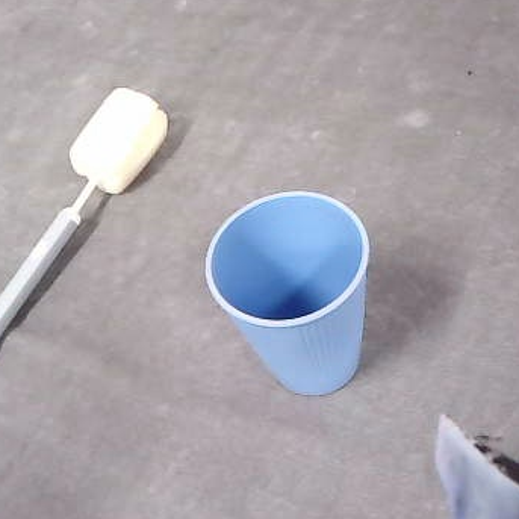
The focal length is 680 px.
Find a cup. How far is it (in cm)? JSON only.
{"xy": [286, 261], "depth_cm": 40.2}
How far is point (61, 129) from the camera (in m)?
0.62
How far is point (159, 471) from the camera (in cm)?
41.7
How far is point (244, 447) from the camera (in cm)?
41.1
